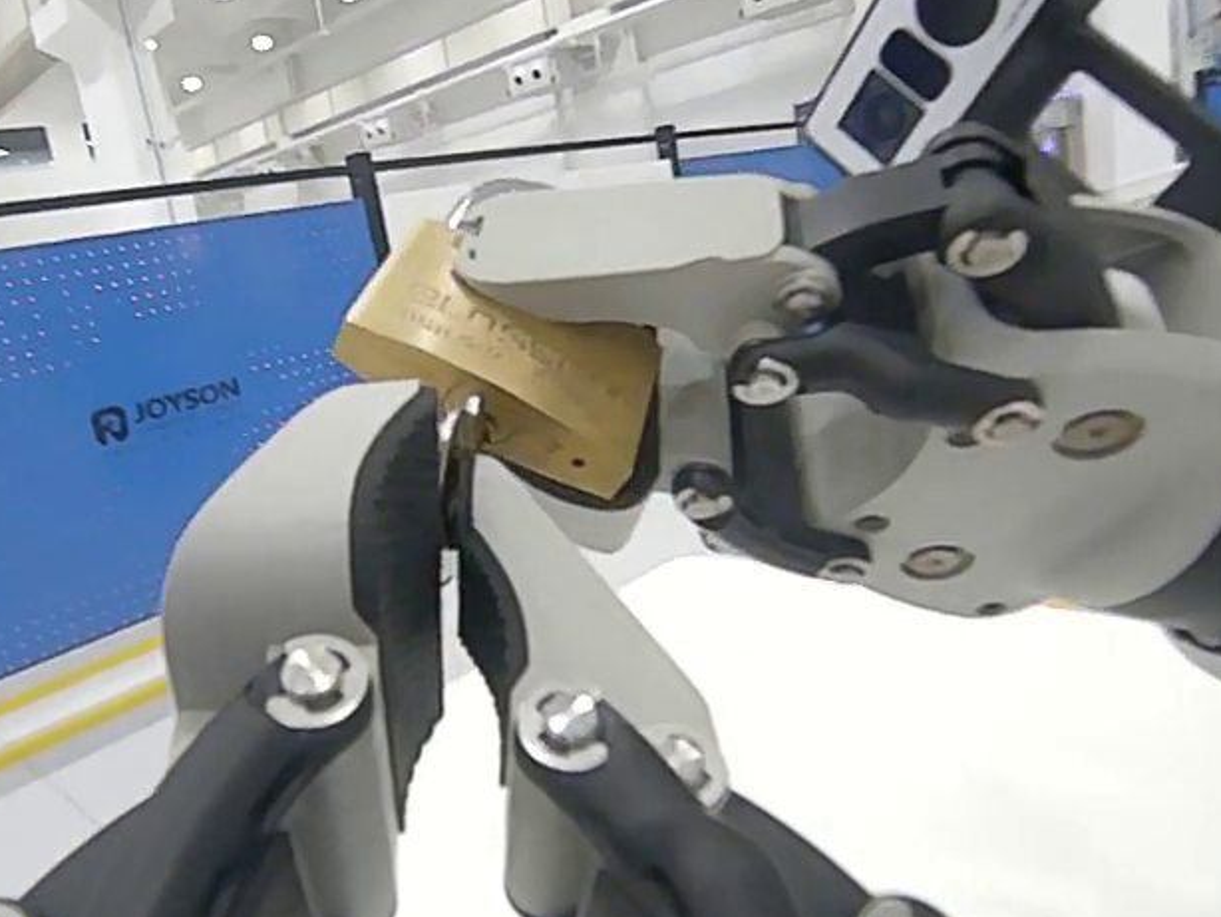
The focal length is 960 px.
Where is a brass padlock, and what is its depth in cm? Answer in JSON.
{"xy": [569, 396], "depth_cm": 14.1}
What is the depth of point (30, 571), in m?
2.107
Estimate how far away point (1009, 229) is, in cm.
12.2
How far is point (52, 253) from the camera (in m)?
2.113
